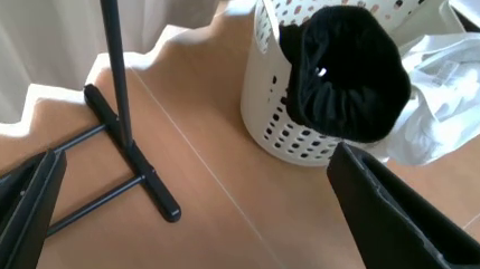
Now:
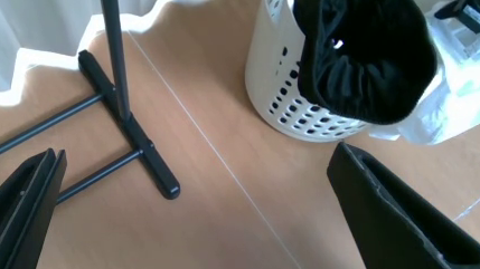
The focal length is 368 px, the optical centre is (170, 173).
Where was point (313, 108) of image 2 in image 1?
[304, 133]
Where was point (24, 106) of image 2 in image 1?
[32, 136]
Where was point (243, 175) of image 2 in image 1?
[241, 199]
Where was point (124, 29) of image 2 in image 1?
[128, 65]
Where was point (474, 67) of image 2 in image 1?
[448, 91]
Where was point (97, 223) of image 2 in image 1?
[101, 246]
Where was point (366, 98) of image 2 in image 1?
[349, 120]
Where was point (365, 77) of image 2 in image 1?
[347, 101]
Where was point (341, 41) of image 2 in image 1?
[325, 69]
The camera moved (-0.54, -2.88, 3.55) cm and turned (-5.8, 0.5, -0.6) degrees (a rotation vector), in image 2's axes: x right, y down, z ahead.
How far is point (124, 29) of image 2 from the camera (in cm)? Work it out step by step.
Same point in image 1: (128, 65)
Lens distortion: small
With the camera's turn undone = (128, 65) rotated by (5.8, -0.5, 0.6) degrees = (125, 23)
Parallax in y = 23 - 29 = -6 px, too small to triangulate
Depth by eye ≈ 91.9 cm
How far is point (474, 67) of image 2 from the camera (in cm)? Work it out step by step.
Same point in image 1: (448, 91)
Lens distortion: small
With the camera's turn undone = (448, 91) rotated by (5.8, -0.5, 0.6) degrees = (452, 55)
Parallax in x = 452 - 474 = -22 px
Pixels from centre = 452 - 170 = 282 px
Depth = (focal length · move right - pixels from centre · move ahead) / parallax = (368 · (-0.54) - 282 · 3.55) / (-22) = (-198.72 - 1001.1) / (-22) = -1199.82 / (-22) = 54.5 cm
